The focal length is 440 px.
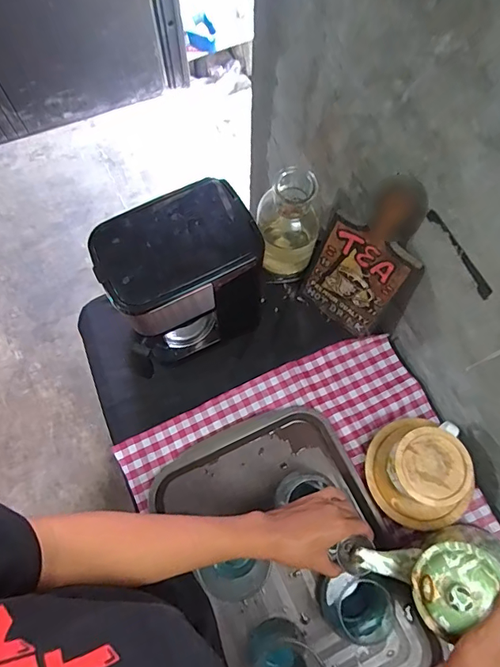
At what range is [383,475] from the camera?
0.664 meters

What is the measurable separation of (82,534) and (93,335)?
43.5 centimetres

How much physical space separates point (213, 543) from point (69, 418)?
1.133 metres

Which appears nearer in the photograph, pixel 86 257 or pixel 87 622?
pixel 87 622

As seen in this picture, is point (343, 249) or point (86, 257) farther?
point (86, 257)

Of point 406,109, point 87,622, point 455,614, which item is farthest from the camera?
point 406,109

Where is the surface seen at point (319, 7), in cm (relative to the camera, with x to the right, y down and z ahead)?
(9.3, -43.7, 59.5)

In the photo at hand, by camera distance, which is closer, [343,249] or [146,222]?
[146,222]

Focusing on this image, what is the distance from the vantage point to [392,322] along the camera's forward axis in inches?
28.67

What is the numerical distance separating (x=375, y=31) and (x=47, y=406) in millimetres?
1377

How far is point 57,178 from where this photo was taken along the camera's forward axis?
5.785ft

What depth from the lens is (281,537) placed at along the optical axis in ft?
1.637

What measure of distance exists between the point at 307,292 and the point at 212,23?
7.173ft

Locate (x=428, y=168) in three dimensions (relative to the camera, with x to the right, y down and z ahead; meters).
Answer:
(0.208, -0.193, 0.520)

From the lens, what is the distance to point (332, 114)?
0.668 meters

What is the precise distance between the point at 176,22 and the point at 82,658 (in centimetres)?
214.8

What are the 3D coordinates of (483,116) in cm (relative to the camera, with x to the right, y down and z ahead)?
(22.1, -20.5, 42.1)

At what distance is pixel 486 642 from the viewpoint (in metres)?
0.419

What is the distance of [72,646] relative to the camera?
276 mm

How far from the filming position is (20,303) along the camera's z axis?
1.563 meters

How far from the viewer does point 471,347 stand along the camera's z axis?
58.6 centimetres

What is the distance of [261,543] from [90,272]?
54.57 inches

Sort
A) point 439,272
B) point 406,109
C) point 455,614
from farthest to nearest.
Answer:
point 439,272, point 406,109, point 455,614
